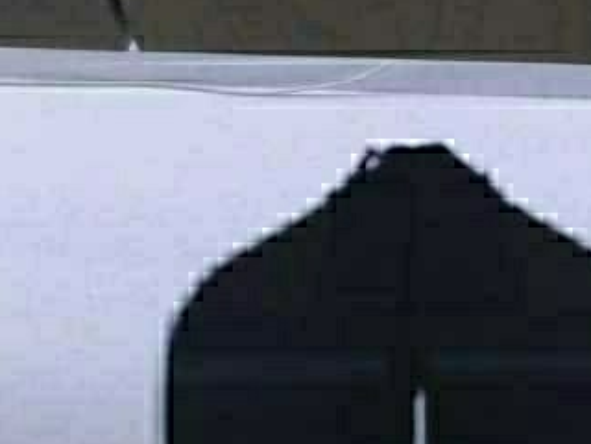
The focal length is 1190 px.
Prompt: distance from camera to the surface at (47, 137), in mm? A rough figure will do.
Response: Approximately 915 mm

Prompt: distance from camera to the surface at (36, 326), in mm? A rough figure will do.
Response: Approximately 796 mm

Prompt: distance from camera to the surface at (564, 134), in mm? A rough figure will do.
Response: Approximately 798 mm

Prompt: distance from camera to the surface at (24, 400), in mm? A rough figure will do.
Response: Approximately 760 mm

